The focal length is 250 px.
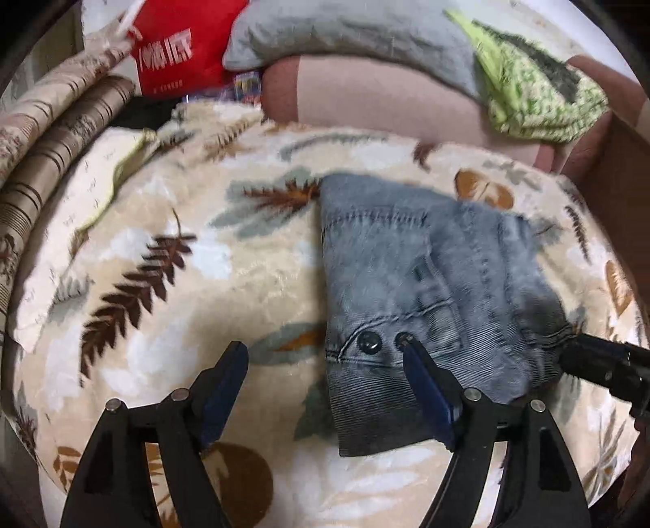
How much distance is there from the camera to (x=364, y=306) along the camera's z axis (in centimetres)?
15.1

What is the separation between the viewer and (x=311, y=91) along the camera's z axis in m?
0.427

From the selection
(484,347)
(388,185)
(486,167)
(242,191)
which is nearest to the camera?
(484,347)

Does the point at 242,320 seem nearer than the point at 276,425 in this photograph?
No

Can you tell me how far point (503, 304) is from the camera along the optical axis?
146mm

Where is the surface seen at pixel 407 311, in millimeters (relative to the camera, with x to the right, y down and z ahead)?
(53, 20, 151)

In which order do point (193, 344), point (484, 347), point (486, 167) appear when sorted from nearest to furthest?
point (484, 347), point (193, 344), point (486, 167)

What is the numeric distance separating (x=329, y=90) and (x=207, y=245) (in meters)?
0.435

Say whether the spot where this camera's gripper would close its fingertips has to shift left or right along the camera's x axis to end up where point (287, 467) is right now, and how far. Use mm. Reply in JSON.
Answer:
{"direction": "left", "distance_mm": 23}

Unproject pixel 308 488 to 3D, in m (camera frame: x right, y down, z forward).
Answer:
(-0.010, 0.132, 0.118)

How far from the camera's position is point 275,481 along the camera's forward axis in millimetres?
119

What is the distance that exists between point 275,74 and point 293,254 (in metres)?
0.485

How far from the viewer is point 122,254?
0.607 ft

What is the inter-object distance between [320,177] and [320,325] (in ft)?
0.686

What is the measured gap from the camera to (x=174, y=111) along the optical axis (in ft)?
1.435

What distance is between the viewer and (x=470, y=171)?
36.5cm

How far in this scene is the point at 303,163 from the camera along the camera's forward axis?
335mm

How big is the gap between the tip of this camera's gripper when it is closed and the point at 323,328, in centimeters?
5.8

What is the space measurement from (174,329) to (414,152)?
445 mm

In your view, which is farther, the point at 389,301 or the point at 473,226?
the point at 473,226

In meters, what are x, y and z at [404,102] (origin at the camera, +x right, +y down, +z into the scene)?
(0.174, -0.379, 0.419)

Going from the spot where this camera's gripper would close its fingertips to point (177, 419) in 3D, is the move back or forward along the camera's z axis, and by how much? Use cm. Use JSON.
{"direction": "back", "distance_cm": 7.3}

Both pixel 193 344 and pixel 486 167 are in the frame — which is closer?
pixel 193 344

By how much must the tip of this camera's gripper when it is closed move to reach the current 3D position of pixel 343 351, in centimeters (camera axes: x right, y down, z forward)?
(1.2, 0.6, 0.7)

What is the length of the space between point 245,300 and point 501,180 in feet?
1.588

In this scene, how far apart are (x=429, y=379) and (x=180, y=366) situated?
172mm

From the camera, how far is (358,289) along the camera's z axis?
15.8cm
